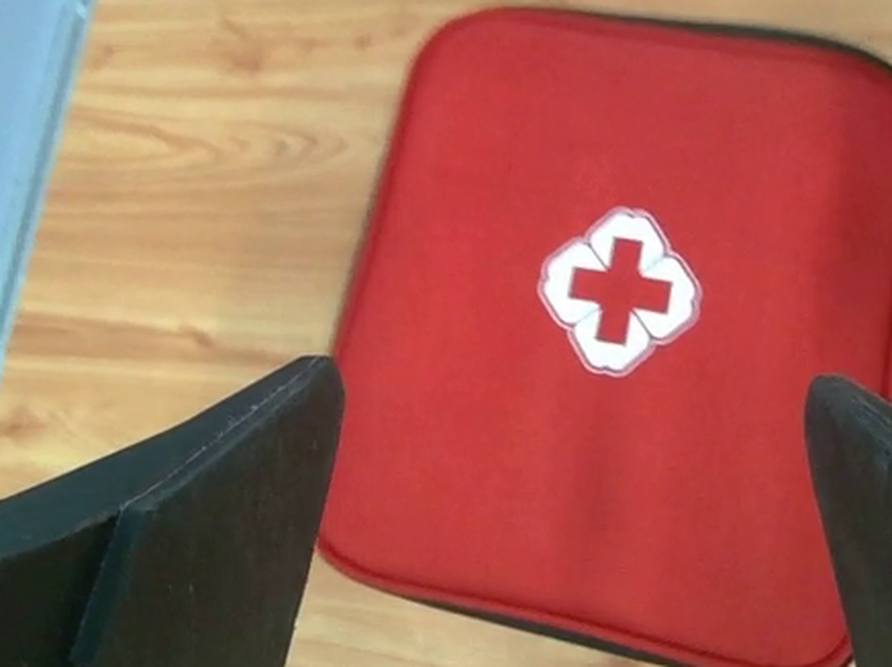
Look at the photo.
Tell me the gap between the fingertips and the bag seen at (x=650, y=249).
20.0 cm
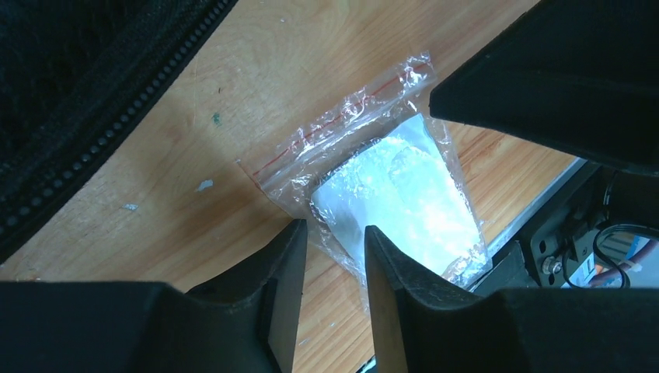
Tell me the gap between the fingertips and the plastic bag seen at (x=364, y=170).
3.1 cm
